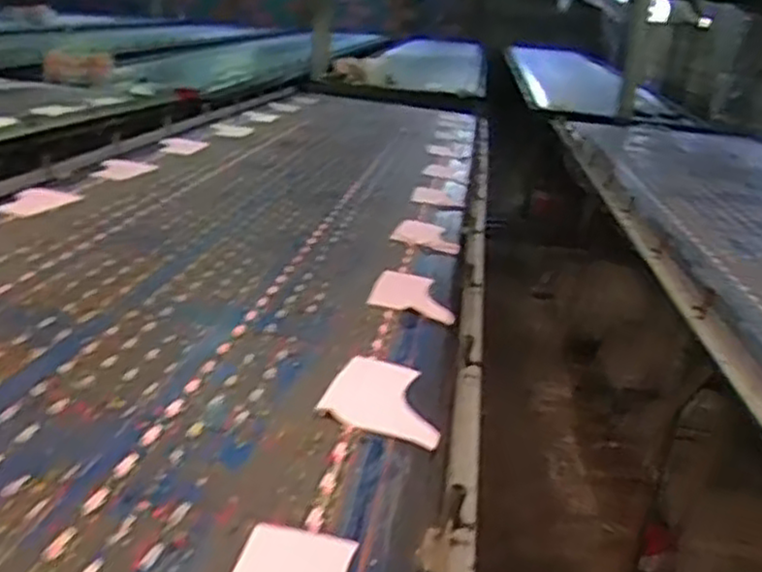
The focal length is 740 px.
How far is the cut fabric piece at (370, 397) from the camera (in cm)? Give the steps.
Edges: (316, 403), (439, 440)
True size ≈ 20.5 cm
Size in pixels = sqrt((439 - 316)^2 + (440 - 403)^2) = 128 px
Depth = focal length * true size / size in pixels = 740 * 20.5 / 128 = 118.5 cm
